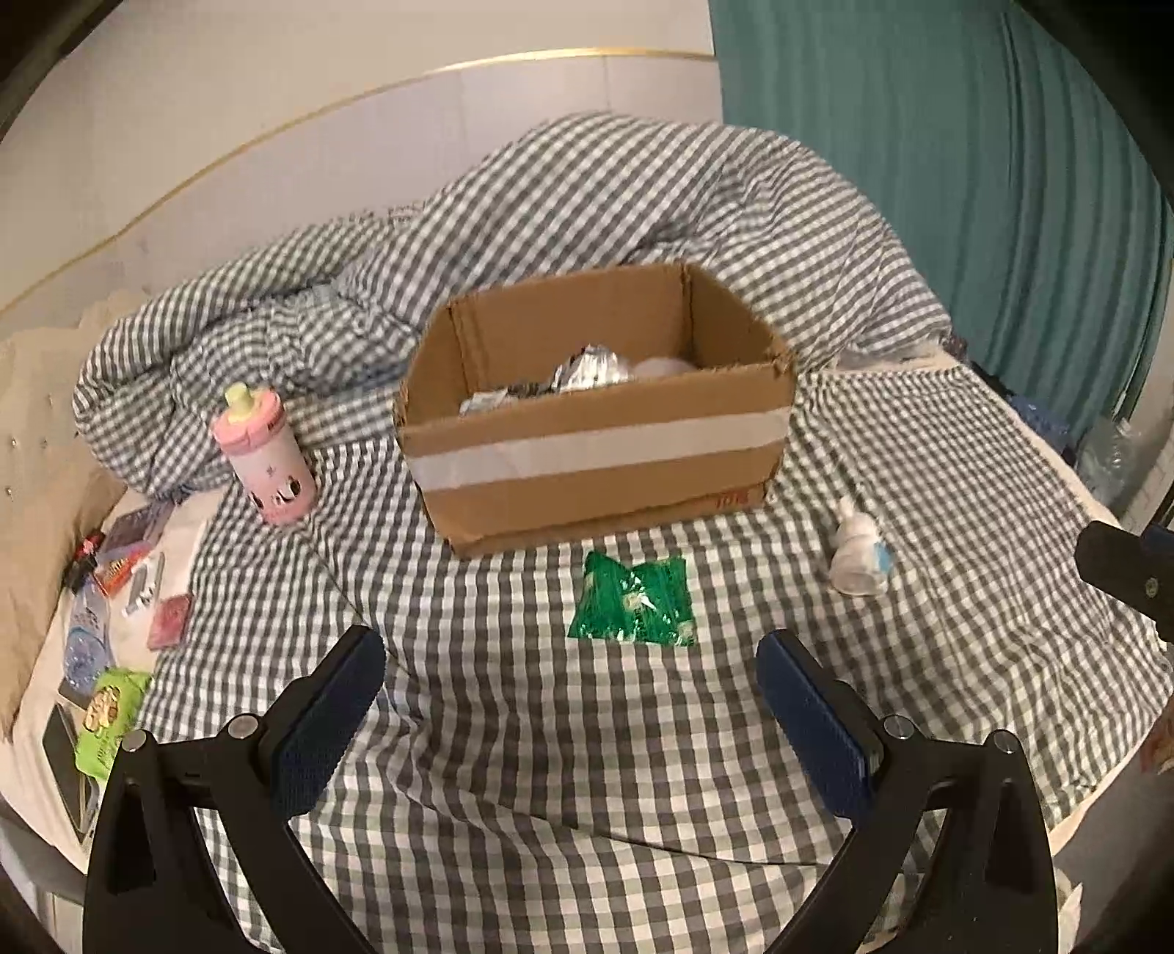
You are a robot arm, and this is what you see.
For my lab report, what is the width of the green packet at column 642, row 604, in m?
about 0.053 m
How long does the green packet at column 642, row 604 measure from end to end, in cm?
about 7.7 cm
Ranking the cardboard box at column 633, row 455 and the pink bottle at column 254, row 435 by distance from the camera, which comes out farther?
the pink bottle
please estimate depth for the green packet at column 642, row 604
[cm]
about 29.7 cm
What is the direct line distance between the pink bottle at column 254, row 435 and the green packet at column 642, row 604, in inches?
about 15.0 in
